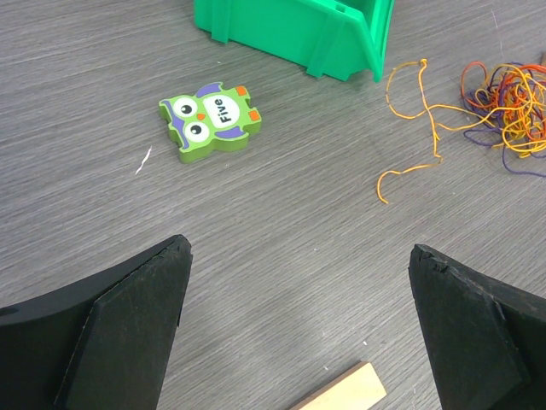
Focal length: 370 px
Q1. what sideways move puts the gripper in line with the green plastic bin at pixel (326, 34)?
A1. Estimate: 0.019 m to the right.

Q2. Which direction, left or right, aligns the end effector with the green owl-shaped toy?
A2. Left!

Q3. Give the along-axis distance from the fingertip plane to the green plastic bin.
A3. Roughly 0.214 m ahead of the tips.

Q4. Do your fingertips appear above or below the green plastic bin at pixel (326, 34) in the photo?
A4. The fingertips appear below the green plastic bin at pixel (326, 34) in the photo.

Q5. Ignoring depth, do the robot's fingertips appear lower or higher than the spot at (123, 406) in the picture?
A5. The robot's fingertips are higher in the picture.

